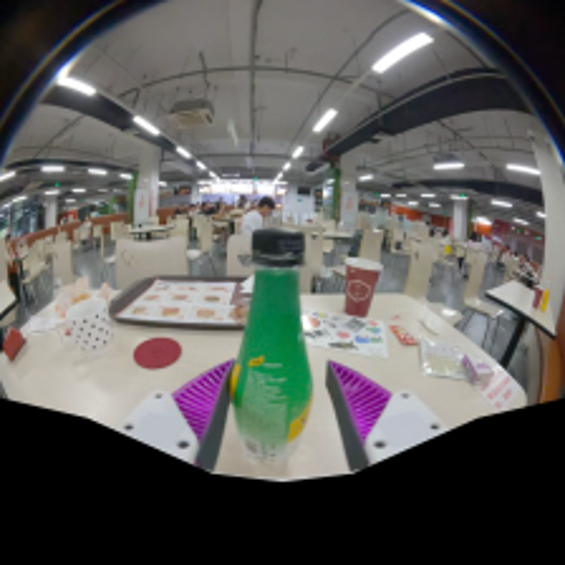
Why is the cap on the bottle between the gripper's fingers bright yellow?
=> The cap on that bottle is black, not bright yellow.
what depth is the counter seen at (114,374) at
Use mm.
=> 235 millimeters, roughly.
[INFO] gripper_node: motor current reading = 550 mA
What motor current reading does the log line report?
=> The log line reports a motor current reading of 550 mA.
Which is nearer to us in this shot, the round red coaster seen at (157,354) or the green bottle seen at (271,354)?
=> The closer one is the green bottle.
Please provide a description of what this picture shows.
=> The picture shows a gripper with purple ribbed fingers around a green bottle on a table with a tray, a cup and papers, in a large dining hall with many tables and chairs.
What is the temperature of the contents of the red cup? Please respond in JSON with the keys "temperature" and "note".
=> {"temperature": null, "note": "The temperature of the contents cannot be determined from a photo."}
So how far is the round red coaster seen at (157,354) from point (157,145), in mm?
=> I get 6064 millimeters.
